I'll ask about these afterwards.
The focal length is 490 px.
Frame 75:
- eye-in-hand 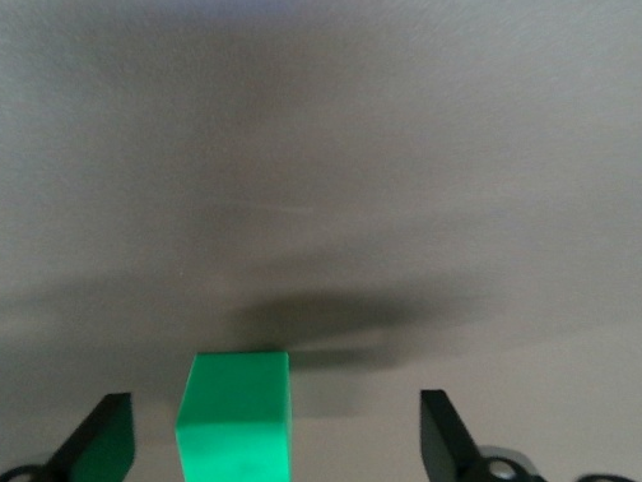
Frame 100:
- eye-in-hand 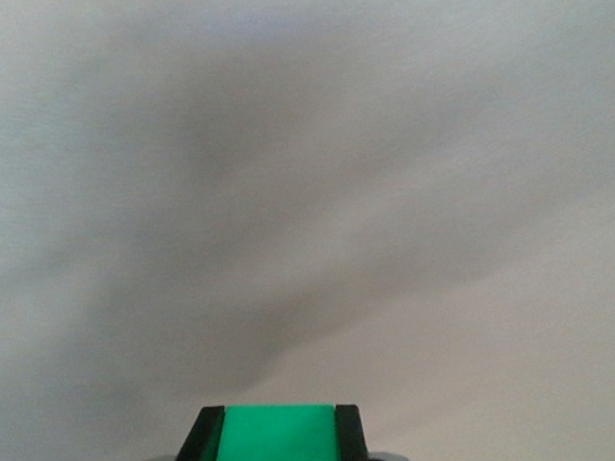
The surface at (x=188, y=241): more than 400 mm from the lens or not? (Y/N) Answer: N.
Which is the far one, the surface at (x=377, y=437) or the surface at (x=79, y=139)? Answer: The surface at (x=377, y=437).
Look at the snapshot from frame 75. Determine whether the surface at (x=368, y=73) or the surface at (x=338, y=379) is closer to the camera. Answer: The surface at (x=368, y=73).
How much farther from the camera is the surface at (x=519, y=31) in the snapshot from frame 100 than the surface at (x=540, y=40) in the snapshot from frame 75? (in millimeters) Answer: 45 mm.
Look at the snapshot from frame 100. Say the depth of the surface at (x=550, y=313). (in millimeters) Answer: 242 mm.
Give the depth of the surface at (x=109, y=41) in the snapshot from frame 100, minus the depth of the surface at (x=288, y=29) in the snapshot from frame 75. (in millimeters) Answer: 44 mm.
